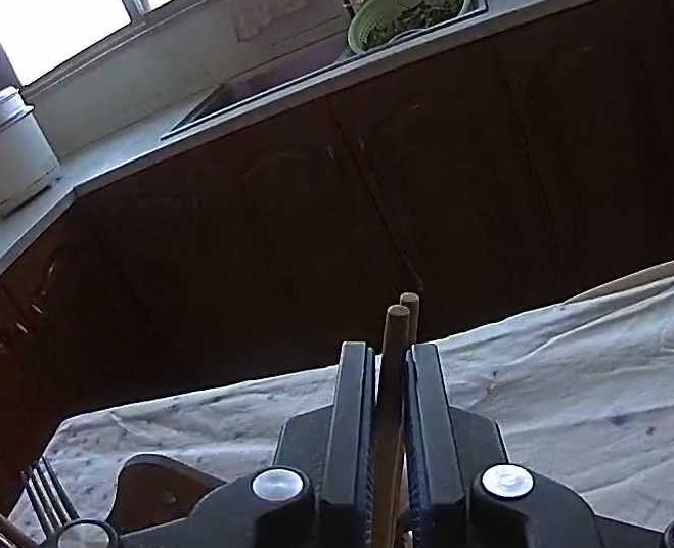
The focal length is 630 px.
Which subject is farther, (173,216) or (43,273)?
(173,216)

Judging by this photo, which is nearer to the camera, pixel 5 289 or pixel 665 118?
pixel 665 118

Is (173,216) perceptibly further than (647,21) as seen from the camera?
Yes

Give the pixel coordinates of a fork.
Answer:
[51, 504]

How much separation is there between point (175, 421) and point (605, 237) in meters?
1.081

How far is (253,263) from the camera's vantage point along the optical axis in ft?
4.946

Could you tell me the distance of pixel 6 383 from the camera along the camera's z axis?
118.4cm

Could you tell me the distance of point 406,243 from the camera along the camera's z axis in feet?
4.611

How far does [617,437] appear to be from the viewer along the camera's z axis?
1.093 ft

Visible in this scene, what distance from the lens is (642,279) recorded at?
41.6 centimetres

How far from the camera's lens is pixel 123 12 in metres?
1.990

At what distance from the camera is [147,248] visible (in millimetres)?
1544

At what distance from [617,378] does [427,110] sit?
0.947 m

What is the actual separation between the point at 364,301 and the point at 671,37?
907 millimetres

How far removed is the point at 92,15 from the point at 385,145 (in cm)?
139.1

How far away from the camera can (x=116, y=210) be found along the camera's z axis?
1499 mm

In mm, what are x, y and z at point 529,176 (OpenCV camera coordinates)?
(400, -199, 1259)

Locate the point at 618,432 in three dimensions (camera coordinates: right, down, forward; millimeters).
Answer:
(161, 97, 335)
